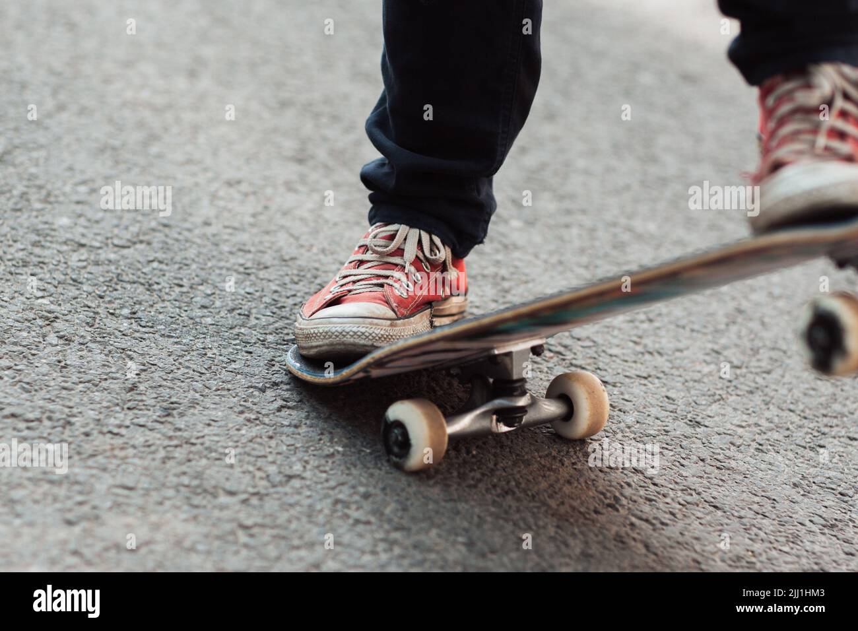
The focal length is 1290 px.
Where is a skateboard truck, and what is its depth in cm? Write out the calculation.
Location: (494, 408)
Endpoints: (382, 434), (601, 385)
Apparent size = sqrt((601 - 382)^2 + (434 - 385)^2) = 224 px
Actual size: about 17.1 cm
Depth = focal length * actual size / apparent size = 1290 * 17.1 / 224 = 98.5 cm
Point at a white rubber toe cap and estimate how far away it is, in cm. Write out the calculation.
Location: (355, 311)
Endpoints: (307, 319), (392, 310)
Apparent size = sqrt((392 - 307)^2 + (319 - 310)^2) = 85 px
Actual size: about 6.8 cm
Depth = focal length * actual size / apparent size = 1290 * 6.8 / 85 = 103.2 cm
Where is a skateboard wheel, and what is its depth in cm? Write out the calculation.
Location: (414, 434)
Endpoints: (411, 399), (418, 470)
Apparent size = sqrt((418 - 411)^2 + (470 - 399)^2) = 71 px
Actual size: about 5.3 cm
Depth = focal length * actual size / apparent size = 1290 * 5.3 / 71 = 96.3 cm
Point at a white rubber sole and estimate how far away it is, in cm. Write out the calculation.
Location: (371, 331)
Endpoints: (297, 342), (465, 310)
Apparent size = sqrt((465 - 297)^2 + (342 - 310)^2) = 171 px
Actual size: about 13.7 cm
Depth = focal length * actual size / apparent size = 1290 * 13.7 / 171 = 103.4 cm
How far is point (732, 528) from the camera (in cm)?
97.7
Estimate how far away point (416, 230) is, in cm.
106.0
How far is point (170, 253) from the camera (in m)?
1.236
